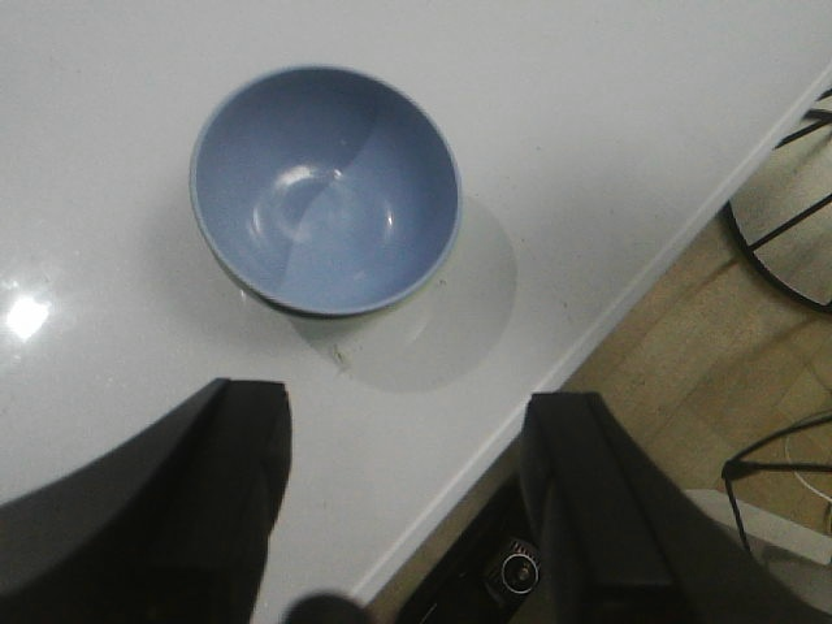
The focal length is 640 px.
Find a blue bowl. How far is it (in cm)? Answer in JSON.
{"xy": [325, 181], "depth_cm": 37.5}
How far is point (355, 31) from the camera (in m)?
0.442
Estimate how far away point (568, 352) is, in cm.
37.6
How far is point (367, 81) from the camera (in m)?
0.339
